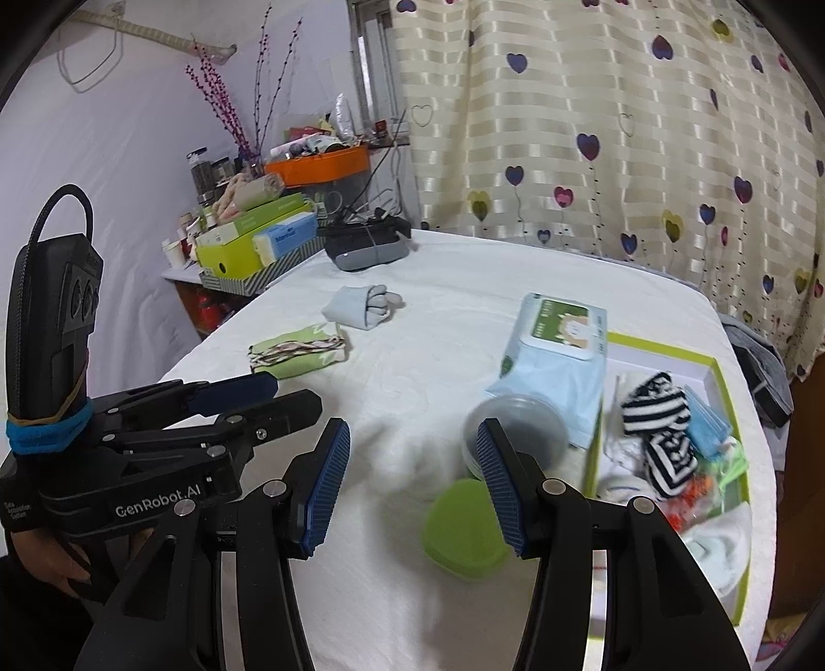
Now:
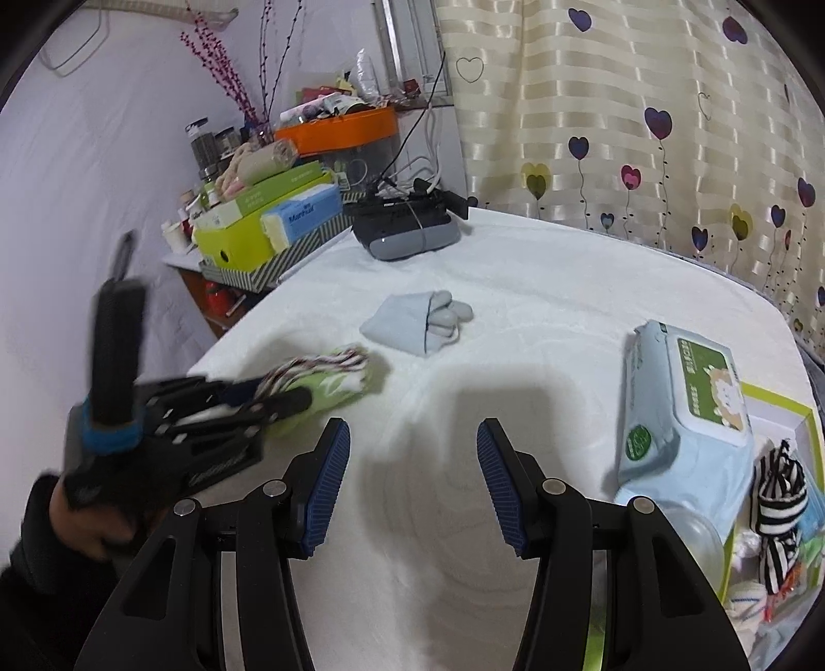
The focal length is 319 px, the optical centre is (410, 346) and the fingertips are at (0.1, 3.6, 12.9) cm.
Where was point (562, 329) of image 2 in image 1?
[469, 310]
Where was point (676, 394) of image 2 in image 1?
[525, 327]
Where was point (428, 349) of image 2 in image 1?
[368, 324]
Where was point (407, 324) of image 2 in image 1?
[352, 306]
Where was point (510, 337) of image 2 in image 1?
[429, 316]
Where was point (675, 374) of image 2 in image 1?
[530, 317]
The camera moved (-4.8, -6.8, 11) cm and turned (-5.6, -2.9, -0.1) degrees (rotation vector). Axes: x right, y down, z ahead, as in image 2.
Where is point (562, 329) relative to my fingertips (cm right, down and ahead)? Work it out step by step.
Match in image 1: (469, 310)
Lens distortion: too large to triangulate
Depth ≈ 27.9 cm
Right of the camera ≈ 14.6 cm
Down from the camera ≈ -1.6 cm
From the fingertips = (right, down, depth) − fingertips = (14.6, -1.6, 27.9) − (0.1, 3.6, 12.9) = (14.5, -5.2, 15.0) cm
If I closed now, would that point be between the fingertips? no
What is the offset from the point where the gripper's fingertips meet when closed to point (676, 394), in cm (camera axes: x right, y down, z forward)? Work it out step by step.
Match in image 1: (525, 327)
Lens distortion: too large to triangulate
Depth ≈ 13.6 cm
Right of the camera ≈ 15.6 cm
Down from the camera ≈ 2.8 cm
From the fingertips = (right, down, depth) − fingertips = (15.6, 2.8, 13.6) − (0.1, 3.6, 12.9) = (15.5, -0.8, 0.7) cm
If I closed now, would that point be between the fingertips? no
